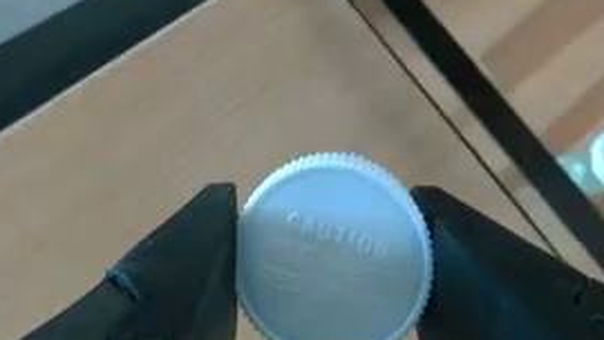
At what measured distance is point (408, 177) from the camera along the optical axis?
0.237m

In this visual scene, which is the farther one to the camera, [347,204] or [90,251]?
[90,251]

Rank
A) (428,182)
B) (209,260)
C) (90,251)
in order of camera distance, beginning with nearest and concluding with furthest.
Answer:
(209,260) < (90,251) < (428,182)

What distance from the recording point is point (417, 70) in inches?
9.98

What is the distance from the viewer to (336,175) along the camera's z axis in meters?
0.096

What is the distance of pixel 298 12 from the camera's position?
24.2 centimetres

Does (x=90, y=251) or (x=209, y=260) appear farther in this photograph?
(x=90, y=251)

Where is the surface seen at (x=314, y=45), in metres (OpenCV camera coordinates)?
(0.004, -0.042, 0.241)

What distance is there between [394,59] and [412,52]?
0.018 m

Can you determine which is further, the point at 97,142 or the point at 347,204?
the point at 97,142

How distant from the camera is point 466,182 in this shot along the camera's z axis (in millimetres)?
239

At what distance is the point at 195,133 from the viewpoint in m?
0.229

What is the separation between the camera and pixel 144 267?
7.7cm

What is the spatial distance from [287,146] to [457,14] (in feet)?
0.732

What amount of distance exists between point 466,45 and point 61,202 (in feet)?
0.890

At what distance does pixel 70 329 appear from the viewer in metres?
0.064

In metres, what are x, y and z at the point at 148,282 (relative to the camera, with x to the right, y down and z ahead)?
(-0.015, 0.011, 0.073)

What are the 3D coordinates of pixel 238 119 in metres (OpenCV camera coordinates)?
(-0.021, -0.016, 0.232)

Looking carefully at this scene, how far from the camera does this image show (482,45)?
41.7cm

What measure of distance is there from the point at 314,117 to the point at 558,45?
0.242 meters

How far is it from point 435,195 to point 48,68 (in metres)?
0.683

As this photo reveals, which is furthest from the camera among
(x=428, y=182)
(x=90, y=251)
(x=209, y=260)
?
(x=428, y=182)

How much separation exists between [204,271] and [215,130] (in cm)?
15.6
